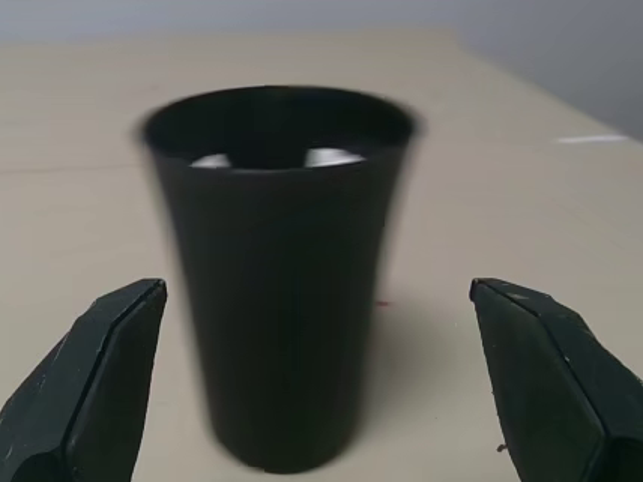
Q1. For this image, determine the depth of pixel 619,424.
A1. That's 0.082 meters.

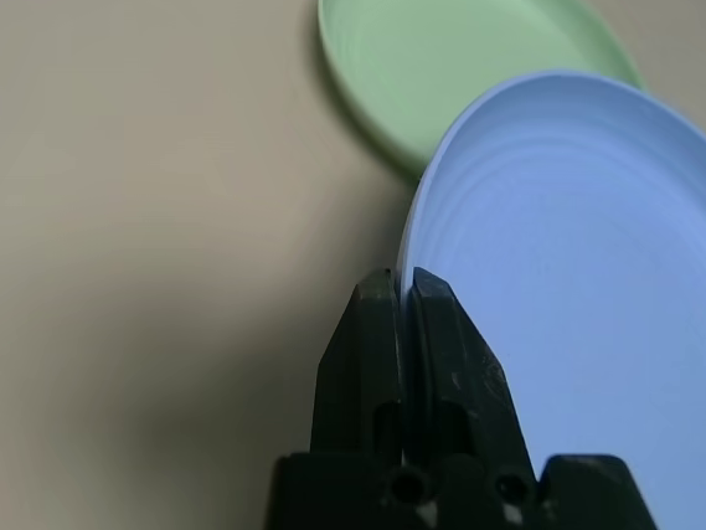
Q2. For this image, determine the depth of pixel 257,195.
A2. That's 0.207 meters.

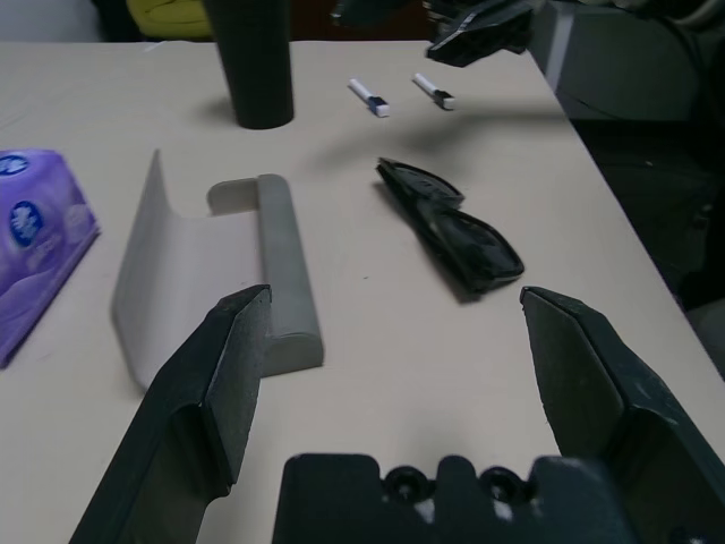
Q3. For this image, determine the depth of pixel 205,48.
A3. That's 0.704 meters.

